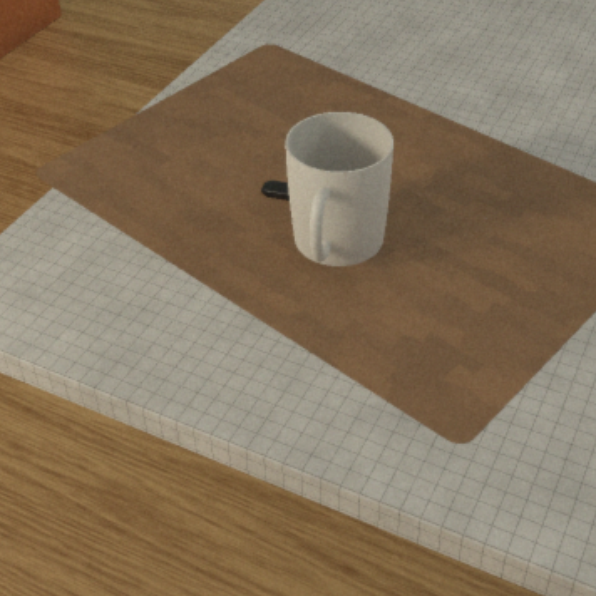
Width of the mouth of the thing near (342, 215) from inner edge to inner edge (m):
0.083
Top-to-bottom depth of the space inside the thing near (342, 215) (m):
0.094
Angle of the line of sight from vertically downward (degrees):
47
